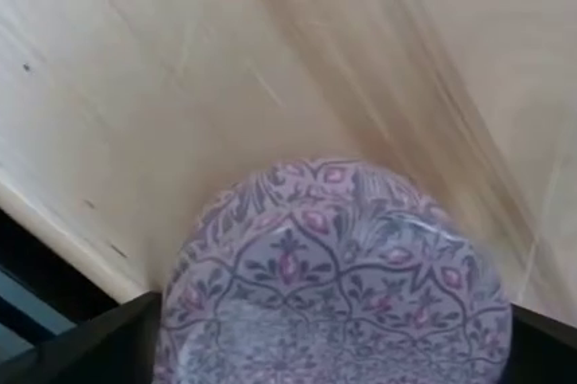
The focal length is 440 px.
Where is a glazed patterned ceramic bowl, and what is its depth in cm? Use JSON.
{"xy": [335, 340], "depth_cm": 8.0}
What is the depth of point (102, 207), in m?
0.096
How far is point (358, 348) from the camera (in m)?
0.082
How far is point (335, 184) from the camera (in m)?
0.077
